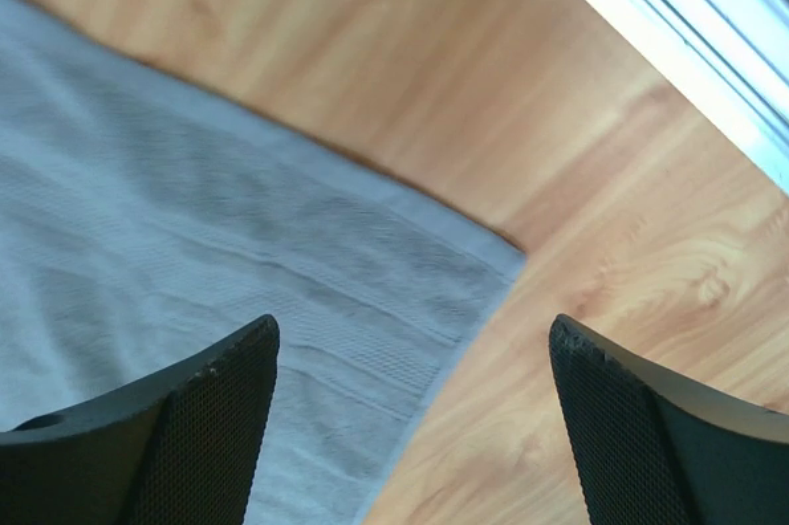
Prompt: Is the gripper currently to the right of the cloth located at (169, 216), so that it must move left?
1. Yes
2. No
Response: 1.

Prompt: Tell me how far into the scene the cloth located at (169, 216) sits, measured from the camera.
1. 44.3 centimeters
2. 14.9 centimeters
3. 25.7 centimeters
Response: 3.

